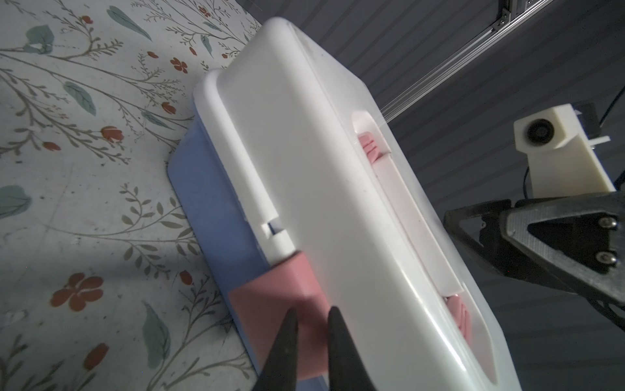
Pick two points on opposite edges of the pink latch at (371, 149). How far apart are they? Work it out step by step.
Physical size ≈ 1.8 cm
Opposite edges: (363, 133), (376, 159)
Size in pixels = √((376 - 363)² + (159 - 133)²) = 29 px
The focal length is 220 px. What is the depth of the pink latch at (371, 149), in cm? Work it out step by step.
Distance = focal length × physical size / size in pixels = 220 × 1.8 / 29 = 13.7 cm
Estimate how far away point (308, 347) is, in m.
0.091
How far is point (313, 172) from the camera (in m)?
0.095
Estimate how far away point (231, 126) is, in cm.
11.2
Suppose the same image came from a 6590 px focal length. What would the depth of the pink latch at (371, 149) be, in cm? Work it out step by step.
Distance = focal length × physical size / size in pixels = 6590 × 1.8 / 29 = 409.0 cm
